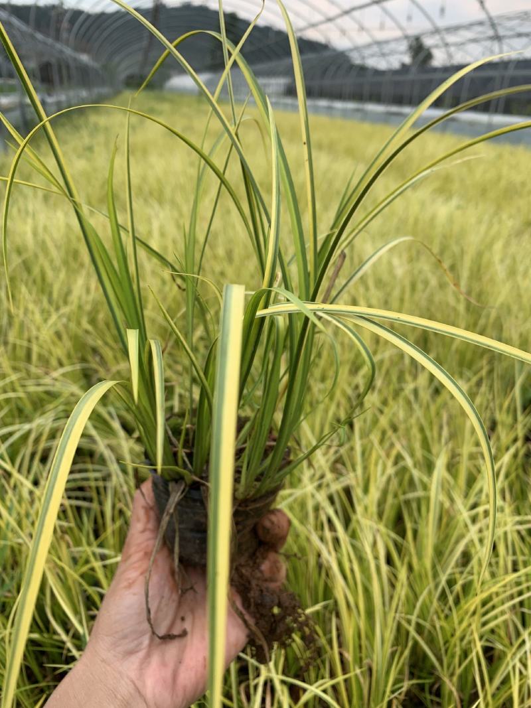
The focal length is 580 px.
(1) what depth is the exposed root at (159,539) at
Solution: The camera is 35.3 centimetres from the exposed root at (159,539).
